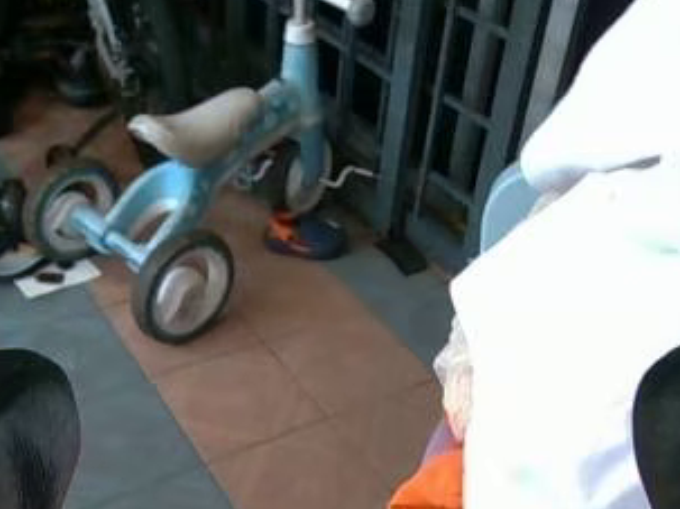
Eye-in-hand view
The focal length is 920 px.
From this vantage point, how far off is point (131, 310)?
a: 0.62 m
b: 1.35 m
b: 1.35 m
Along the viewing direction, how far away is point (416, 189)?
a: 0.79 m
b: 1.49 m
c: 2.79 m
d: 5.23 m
b: 1.49 m
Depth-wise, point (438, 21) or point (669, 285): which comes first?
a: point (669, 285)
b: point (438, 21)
a: point (669, 285)
